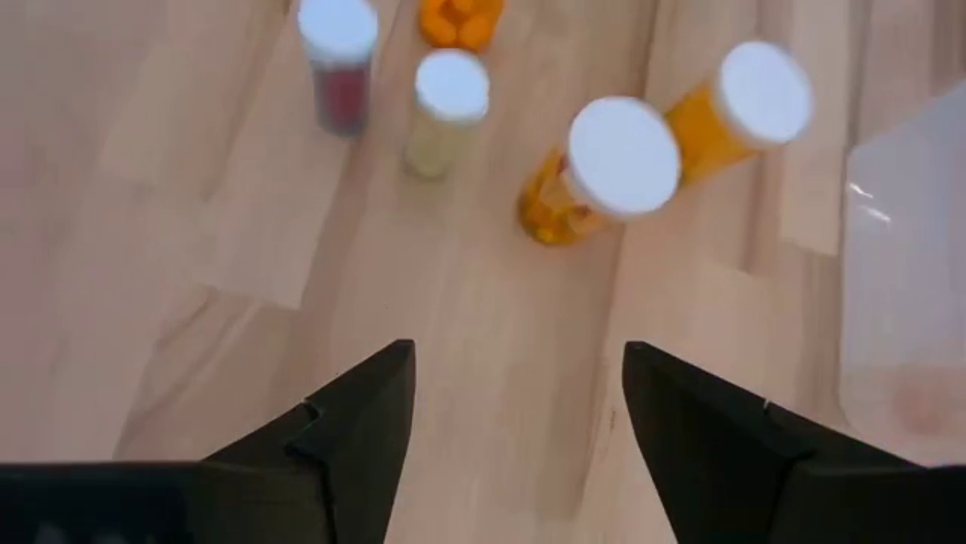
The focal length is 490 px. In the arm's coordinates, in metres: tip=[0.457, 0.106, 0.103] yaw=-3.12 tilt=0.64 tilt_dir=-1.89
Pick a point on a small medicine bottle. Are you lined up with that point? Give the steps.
Small medicine bottle: at (606, 180)
Spot straight below the gripper: (443, 375)
Gap right in the picture: about 0.046 m
Gap up in the picture: about 0.066 m
Picture right, in the arm's axes = (cos(yaw), sin(yaw)) = (cos(-3.12), sin(-3.12)) = (-1.000, -0.022)
Picture up, in the arm's axes = (-sin(yaw), cos(yaw)) = (0.022, -1.000)
Move = gap right * picture right + gap up * picture up = 0.046 * (-1.000, -0.022) + 0.066 * (0.022, -1.000) = (-0.045, -0.067) m
New position = tip + move = (0.457, 0.106) + (-0.045, -0.067) = (0.412, 0.039) m
Distance to move = sqrt((-0.045)^2 + (-0.067)^2) = 0.081 m
Lined up (within 0.02 m)? 0.081 >= 0.02, so no
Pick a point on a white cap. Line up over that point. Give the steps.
White cap: at (622, 148)
Spot straight below the gripper: (443, 375)
Gap right in the picture: about 0.053 m
Gap up in the picture: about 0.079 m
Picture right, in the arm's axes = (cos(yaw), sin(yaw)) = (cos(-3.12), sin(-3.12)) = (-1.000, -0.022)
Picture up, in the arm's axes = (-sin(yaw), cos(yaw)) = (0.022, -1.000)
Move = gap right * picture right + gap up * picture up = 0.053 * (-1.000, -0.022) + 0.079 * (0.022, -1.000) = (-0.051, -0.080) m
New position = tip + move = (0.457, 0.106) + (-0.051, -0.080) = (0.406, 0.026) m
Distance to move = sqrt((-0.051)^2 + (-0.080)^2) = 0.095 m
Lined up before moving (within 0.02 m)? 0.095 >= 0.02, so no
